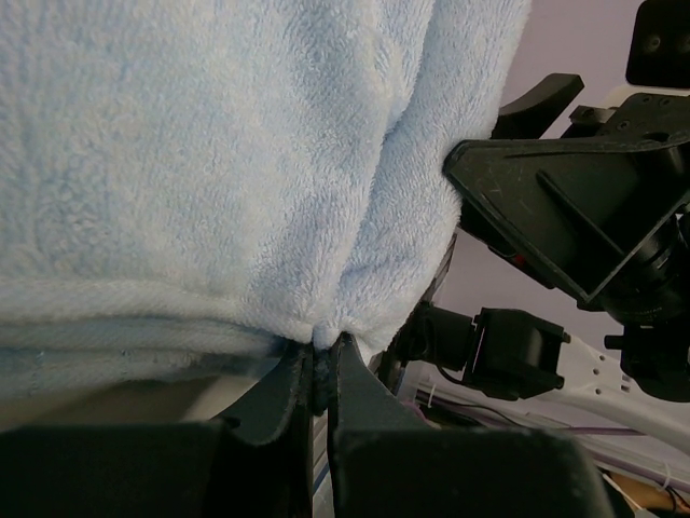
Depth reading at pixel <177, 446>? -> 3.2 cm.
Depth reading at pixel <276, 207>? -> 12.4 cm.
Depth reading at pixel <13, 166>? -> 6.2 cm.
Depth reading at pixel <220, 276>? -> 11.3 cm.
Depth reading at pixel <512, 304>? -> 73.9 cm.
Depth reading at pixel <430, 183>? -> 15.7 cm.
